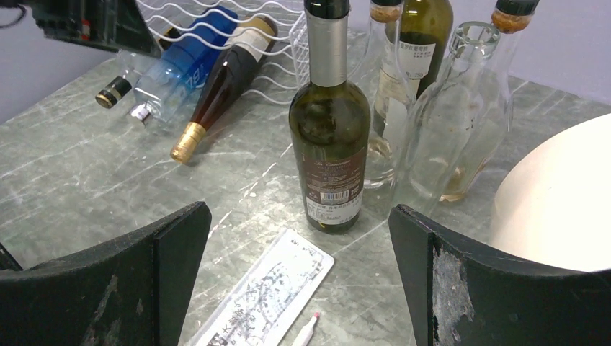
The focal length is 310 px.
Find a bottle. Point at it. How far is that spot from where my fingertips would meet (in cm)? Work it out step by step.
Where the fingertips would meet: at (299, 210), depth ≈ 14.9 cm
Bottle: at (329, 114), depth ≈ 25.5 cm
Ahead = object depth - fingertip depth = 25.5 - 14.9 = 10.6 cm
Right of the fingertips ≈ 2.1 cm
Down from the fingertips ≈ -6.5 cm
Distance = √(ahead² + right² + down²) = √(10.6² + 2.1² + (-6.5)²) = 12.6 cm
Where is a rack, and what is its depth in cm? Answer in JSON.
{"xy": [291, 46], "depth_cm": 63.2}
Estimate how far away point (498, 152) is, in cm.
46.6
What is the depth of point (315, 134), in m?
0.27
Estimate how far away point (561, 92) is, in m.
0.53
